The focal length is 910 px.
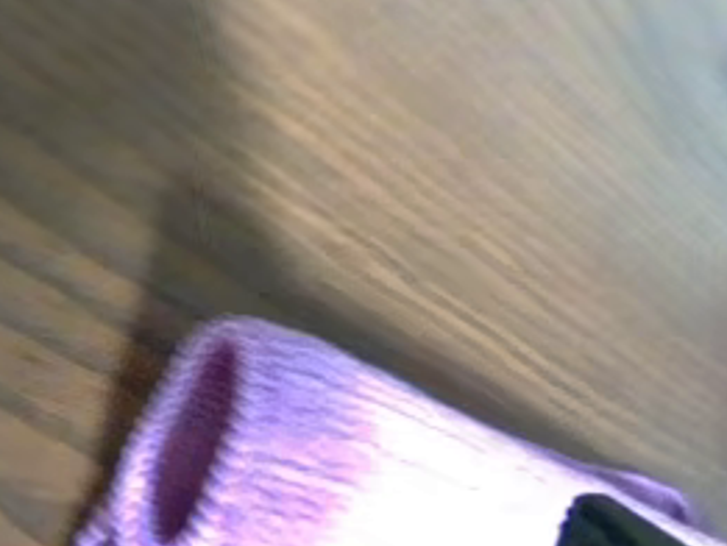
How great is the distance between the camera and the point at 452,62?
25.9cm

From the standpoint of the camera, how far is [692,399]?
1.248ft

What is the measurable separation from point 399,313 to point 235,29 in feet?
0.29

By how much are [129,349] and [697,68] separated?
28.9 centimetres

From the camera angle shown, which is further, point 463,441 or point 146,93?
point 463,441

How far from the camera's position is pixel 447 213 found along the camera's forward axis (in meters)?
0.26

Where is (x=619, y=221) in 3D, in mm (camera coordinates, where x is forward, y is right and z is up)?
(335, 87, 19)

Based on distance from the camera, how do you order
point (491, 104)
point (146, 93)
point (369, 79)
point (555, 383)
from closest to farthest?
point (146, 93)
point (369, 79)
point (491, 104)
point (555, 383)

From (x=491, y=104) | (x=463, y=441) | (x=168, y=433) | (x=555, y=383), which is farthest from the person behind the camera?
(x=555, y=383)

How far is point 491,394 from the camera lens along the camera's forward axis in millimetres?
276

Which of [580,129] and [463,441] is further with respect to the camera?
[580,129]

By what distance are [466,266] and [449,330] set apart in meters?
0.02

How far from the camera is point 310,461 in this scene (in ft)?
0.55

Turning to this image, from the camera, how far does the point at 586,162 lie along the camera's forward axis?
31.6cm

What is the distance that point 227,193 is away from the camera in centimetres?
19.6

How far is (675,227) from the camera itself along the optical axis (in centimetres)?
36.7

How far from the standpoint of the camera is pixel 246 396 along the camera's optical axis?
15.5cm

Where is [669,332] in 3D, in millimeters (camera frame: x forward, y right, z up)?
(365, 112, -22)

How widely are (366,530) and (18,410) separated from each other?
0.07 m

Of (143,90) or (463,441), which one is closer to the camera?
(143,90)

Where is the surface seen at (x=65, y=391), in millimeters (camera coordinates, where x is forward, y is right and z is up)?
(167, -57, -23)

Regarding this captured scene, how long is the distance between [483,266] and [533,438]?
0.195 ft

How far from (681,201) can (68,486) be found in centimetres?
27.7
